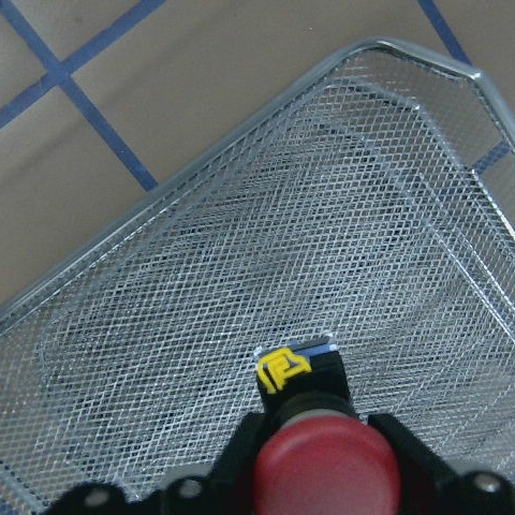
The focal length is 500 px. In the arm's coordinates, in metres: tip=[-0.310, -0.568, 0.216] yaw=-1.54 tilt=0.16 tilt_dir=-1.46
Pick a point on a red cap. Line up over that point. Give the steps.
Red cap: at (325, 466)
Where the gripper would land: (317, 437)
Offset right in the picture ≈ -0.005 m
Offset up in the picture ≈ 0.006 m, ignoring height (the point only appears below the landing spot because of the viewpoint)
Picture right, in the arm's axes = (cos(yaw), sin(yaw)) = (cos(-1.54), sin(-1.54)) = (0.031, -1.000)
Picture up, in the arm's axes = (-sin(yaw), cos(yaw)) = (1.000, 0.031)
Move = offset right · picture right + offset up · picture up = -0.005 · (0.031, -1.000) + 0.006 · (1.000, 0.031) = (0.006, 0.005) m
Target = tip + move = (-0.310, -0.568) + (0.006, 0.005) = (-0.304, -0.563) m
Distance to move = √(0.006² + 0.005²) = 0.008 m
Already lined up (within 0.02 m)? 0.008 < 0.02, so yes
